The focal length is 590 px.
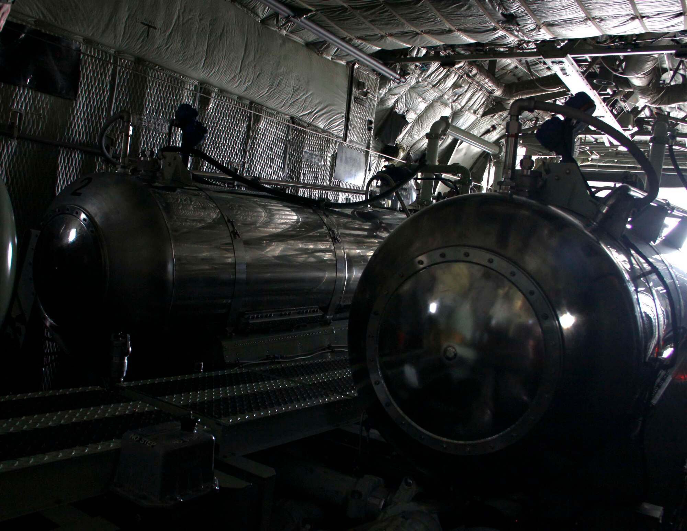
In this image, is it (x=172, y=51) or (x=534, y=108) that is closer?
(x=534, y=108)

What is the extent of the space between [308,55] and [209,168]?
7.19 feet

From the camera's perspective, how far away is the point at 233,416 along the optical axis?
9.24 ft

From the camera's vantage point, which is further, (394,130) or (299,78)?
(394,130)

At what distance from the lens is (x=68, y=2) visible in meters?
4.49

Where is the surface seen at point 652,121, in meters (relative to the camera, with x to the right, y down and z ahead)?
(5.39, -2.50, 10.30)

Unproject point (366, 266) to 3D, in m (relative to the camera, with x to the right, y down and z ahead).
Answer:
(0.11, 0.01, 2.75)

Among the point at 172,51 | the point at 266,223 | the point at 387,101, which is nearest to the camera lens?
the point at 266,223

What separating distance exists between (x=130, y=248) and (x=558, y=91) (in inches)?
310

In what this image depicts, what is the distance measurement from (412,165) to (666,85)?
148 inches

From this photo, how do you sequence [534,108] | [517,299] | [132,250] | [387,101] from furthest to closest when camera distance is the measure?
[387,101] > [132,250] > [534,108] > [517,299]

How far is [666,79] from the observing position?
29.1 feet

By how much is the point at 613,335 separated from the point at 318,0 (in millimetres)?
4572

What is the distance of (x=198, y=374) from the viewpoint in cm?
356

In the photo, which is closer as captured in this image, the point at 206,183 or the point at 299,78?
the point at 206,183

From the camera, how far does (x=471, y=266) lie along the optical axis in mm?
2332

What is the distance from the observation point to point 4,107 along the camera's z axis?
426cm

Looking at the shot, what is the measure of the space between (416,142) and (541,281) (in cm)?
796

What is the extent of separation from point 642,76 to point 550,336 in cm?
670

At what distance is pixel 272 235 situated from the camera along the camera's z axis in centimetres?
441

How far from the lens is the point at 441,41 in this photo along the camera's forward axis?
256 inches

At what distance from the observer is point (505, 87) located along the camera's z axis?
961 cm

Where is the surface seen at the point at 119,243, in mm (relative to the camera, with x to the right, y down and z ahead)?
(-1368, -136, 3600)
